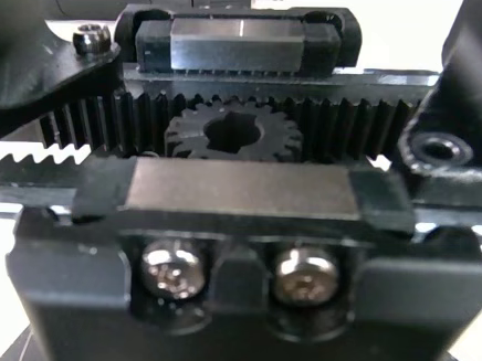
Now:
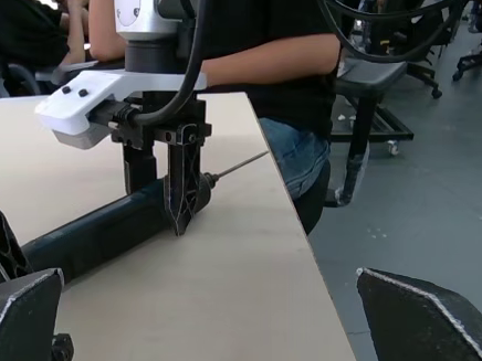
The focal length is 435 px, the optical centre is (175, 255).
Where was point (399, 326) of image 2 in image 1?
on the gripper
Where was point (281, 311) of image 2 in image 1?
out of view
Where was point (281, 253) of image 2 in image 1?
out of view
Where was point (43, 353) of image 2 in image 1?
on the gripper
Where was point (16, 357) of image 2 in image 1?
on the gripper
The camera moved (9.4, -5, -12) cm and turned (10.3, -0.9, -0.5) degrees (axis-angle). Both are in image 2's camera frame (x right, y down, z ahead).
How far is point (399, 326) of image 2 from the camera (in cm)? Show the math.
In image 1: it moves with the camera, so can't triangulate
Depth by eye ≈ 8.2 cm
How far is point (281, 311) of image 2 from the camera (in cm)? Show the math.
In image 1: out of view, so can't triangulate
Depth by eye ≈ 27.4 cm
